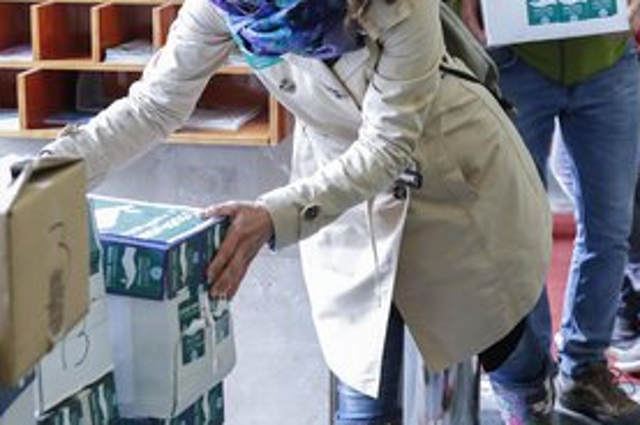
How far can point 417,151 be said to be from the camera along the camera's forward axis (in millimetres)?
2383

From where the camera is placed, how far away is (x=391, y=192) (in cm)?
240

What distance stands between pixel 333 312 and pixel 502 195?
0.33 m

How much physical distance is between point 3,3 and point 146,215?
97 cm

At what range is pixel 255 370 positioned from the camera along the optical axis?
321 centimetres

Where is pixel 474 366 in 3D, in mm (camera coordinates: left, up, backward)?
(-326, -324, -3248)

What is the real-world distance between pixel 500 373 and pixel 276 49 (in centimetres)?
87

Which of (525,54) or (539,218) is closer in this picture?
(539,218)

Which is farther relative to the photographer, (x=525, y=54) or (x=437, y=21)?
(x=525, y=54)

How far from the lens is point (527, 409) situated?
2827 millimetres

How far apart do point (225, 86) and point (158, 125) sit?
2.33 feet

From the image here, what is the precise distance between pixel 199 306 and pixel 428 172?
45 centimetres

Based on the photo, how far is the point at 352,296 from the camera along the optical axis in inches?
96.3

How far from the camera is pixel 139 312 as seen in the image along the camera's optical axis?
2.11m

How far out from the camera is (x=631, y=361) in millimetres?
3880

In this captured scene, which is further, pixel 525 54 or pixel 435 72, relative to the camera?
pixel 525 54

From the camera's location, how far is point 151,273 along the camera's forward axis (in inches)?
82.0

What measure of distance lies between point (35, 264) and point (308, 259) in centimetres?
92

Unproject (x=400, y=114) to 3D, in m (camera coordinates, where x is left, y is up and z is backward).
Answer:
(-0.12, 0.14, -2.23)

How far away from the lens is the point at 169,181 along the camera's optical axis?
10.4 feet

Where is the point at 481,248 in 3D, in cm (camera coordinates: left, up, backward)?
(-26, -6, -246)
